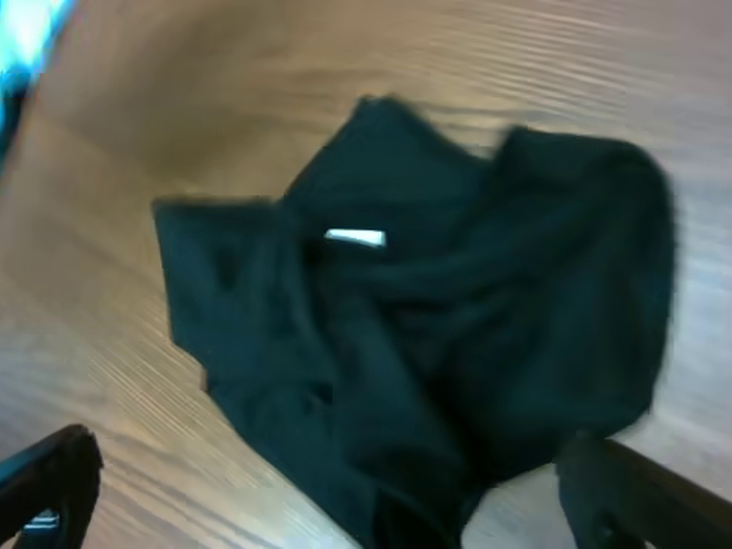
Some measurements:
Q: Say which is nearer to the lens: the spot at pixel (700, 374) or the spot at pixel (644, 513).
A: the spot at pixel (644, 513)
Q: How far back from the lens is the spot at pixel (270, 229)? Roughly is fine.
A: 301 millimetres
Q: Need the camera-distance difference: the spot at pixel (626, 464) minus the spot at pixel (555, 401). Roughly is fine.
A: -165 millimetres
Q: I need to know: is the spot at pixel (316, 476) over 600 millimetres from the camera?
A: no
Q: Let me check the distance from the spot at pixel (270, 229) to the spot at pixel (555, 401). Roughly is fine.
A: 183 millimetres
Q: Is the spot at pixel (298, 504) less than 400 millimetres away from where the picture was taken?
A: yes
